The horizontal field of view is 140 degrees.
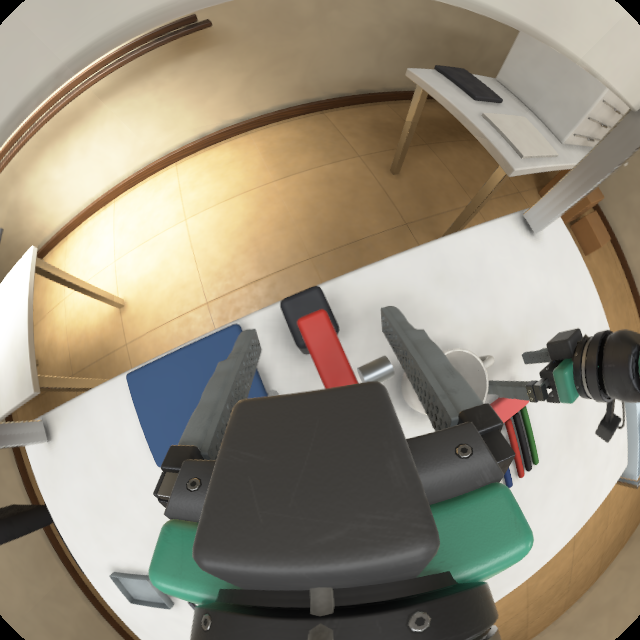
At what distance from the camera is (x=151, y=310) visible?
51.06 inches

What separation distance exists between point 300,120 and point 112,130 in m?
1.383

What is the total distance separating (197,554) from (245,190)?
5.633 ft

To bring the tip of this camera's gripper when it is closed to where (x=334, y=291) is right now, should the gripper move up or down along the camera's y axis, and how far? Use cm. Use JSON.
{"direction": "up", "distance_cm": 4.7}

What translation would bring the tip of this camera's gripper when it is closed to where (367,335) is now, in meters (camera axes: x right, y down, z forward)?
(0.067, 0.016, 0.196)

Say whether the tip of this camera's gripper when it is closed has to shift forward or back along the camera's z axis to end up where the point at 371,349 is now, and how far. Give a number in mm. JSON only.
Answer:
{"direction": "forward", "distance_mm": 192}

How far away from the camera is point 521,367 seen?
13.91 inches

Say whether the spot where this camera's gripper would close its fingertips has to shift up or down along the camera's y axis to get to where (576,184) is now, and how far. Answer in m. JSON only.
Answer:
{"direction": "up", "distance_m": 0.236}

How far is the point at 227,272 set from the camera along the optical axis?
1.339 m

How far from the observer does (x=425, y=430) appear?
13.26 inches

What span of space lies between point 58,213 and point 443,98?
268.6cm

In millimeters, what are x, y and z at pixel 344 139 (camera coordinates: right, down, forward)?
(174, -1280, 1552)

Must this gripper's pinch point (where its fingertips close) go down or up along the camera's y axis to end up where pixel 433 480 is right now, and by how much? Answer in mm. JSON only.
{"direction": "down", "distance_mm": 29}

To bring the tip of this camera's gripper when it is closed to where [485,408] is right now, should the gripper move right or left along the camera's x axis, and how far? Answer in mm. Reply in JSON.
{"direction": "right", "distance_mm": 54}

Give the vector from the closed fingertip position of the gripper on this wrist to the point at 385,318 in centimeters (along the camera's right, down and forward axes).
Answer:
(3.9, -0.7, -1.5)

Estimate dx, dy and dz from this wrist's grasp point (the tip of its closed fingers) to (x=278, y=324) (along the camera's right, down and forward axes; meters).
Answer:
(-0.058, 0.000, 0.199)

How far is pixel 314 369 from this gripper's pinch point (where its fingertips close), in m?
0.197

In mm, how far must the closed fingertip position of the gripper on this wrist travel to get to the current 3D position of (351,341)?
201

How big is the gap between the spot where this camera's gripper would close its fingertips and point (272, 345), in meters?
0.206

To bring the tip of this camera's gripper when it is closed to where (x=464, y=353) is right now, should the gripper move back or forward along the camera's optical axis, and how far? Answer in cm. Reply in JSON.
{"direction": "forward", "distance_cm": 10.4}
